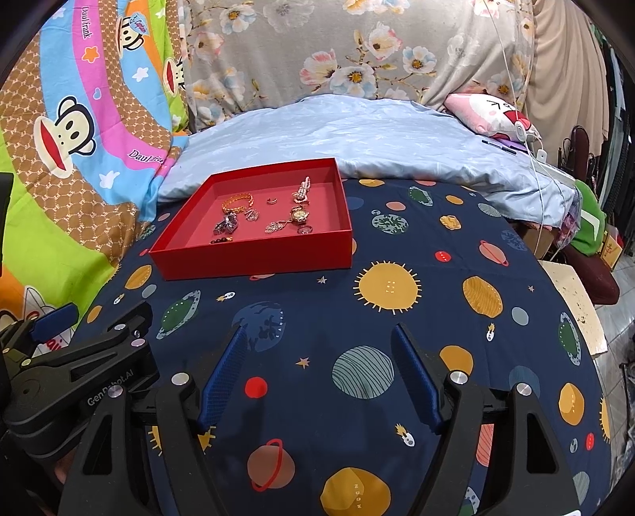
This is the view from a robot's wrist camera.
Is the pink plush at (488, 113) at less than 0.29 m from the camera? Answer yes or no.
No

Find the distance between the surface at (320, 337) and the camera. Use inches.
8.3 in, roughly.

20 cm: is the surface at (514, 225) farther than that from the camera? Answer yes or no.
Yes

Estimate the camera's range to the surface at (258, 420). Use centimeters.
About 15.7 cm.

